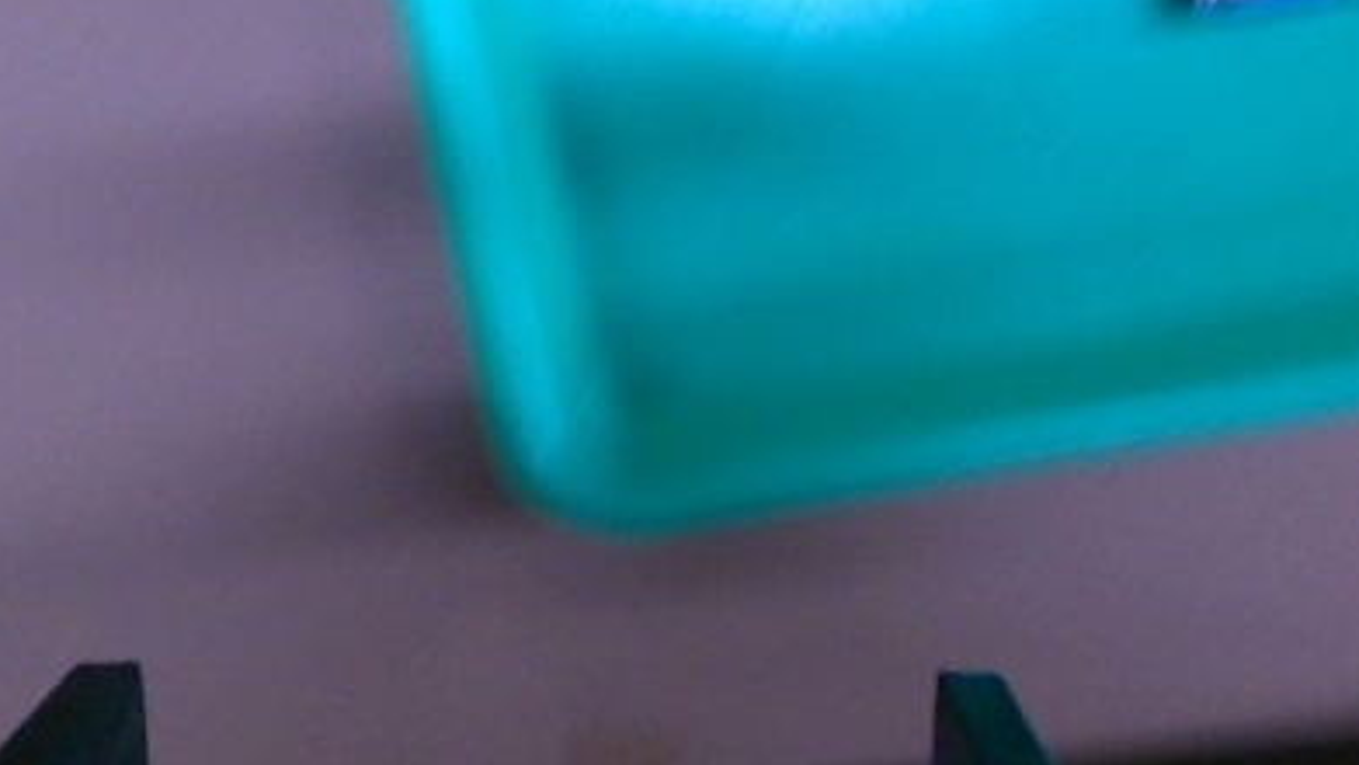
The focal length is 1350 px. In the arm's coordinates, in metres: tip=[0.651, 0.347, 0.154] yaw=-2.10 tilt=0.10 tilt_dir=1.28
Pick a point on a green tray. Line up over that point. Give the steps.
Green tray: pixel (564, 422)
Spot straight below the gripper: (648, 384)
Offset right in the picture ≈ -0.018 m
Offset up in the picture ≈ -0.005 m
Picture right, in the arm's axes = (cos(yaw), sin(yaw)) = (cos(-2.10), sin(-2.10)) = (-0.505, -0.863)
Picture up, in the arm's axes = (-sin(yaw), cos(yaw)) = (0.863, -0.505)
Move = offset right × picture right + offset up × picture up = -0.018 × (-0.505, -0.863) + (-0.005) × (0.863, -0.505) = (0.005, 0.018) m
Goal = tip + move = (0.651, 0.347) + (0.005, 0.018) = (0.656, 0.365) m
Length of the move = √(0.005² + 0.018²) = 0.019 m
Lined up to begin with (within 0.02 m)? 0.019 < 0.02, so yes
